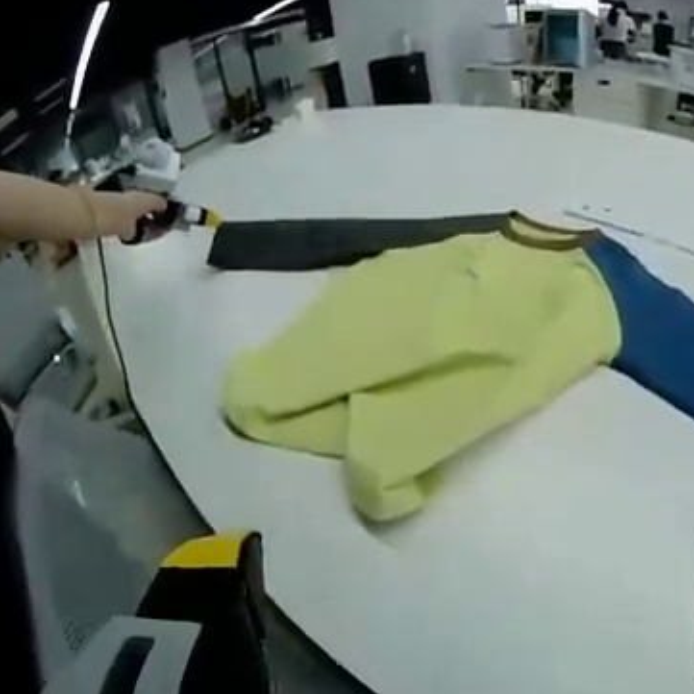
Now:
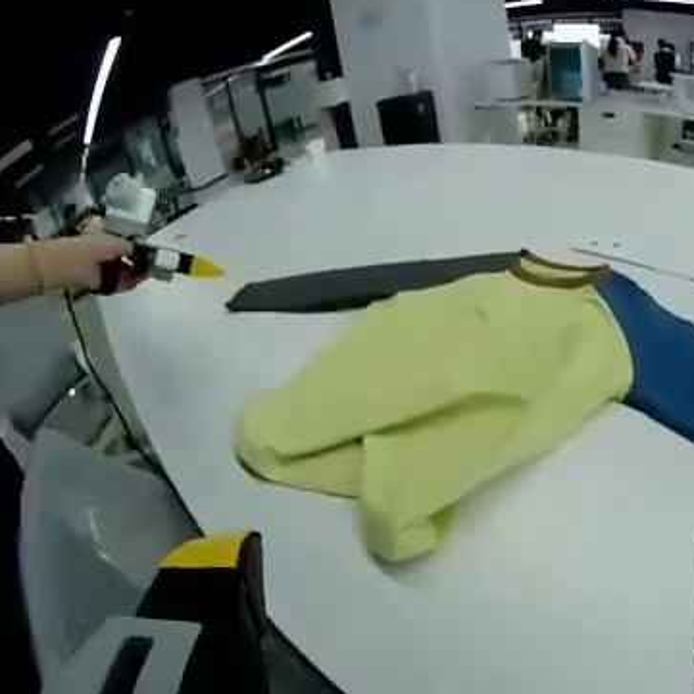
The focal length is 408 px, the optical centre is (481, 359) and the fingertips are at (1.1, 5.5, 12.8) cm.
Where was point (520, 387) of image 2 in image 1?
[508, 348]
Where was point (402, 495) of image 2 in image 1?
[388, 454]
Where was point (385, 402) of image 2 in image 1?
[372, 361]
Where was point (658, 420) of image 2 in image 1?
[645, 385]
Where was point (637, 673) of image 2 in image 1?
[624, 644]
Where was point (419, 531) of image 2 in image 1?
[404, 490]
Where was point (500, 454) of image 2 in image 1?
[487, 415]
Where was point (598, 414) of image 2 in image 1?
[586, 376]
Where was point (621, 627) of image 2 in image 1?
[608, 596]
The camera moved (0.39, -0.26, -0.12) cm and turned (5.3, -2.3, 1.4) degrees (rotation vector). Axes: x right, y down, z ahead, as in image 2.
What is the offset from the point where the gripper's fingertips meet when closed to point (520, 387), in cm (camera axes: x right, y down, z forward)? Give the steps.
Same point in image 1: (508, 348)
Lens distortion: small
Without the rotation = (508, 348) rotated by (-5.3, 2.3, -1.4) degrees = (525, 385)
Disparity in x = 525 − 520 = 5 px, too small to triangulate
Estimated depth ≈ 36.9 cm
Right of the camera = (x − centre x) × depth ÷ focal length = (520 − 481) × 36.9 ÷ 408 = 3.5 cm
Down from the camera = (y − centre y) × depth ÷ focal length = (387 − 359) × 36.9 ÷ 408 = 2.5 cm
From the fingertips = (right, down, depth) − fingertips = (3.5, 2.5, 36.9) − (1.1, 5.5, 12.8) = (2.4, -3.0, 24.1) cm
Would the fingertips close on that exact spot? no
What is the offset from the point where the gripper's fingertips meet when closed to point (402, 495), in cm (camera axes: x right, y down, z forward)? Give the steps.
Same point in image 1: (388, 454)
Lens distortion: small
Without the rotation = (388, 454) rotated by (-5.3, 2.3, -1.4) degrees = (406, 496)
Disparity in x = 406 − 402 = 4 px, too small to triangulate
Estimated depth ≈ 28.7 cm
Right of the camera ≈ -5.9 cm
Down from the camera ≈ 10.0 cm
From the fingertips = (right, down, depth) − fingertips = (-5.9, 10.0, 28.7) − (1.1, 5.5, 12.8) = (-7.0, 4.5, 15.9) cm
Would the fingertips close on that exact spot? no
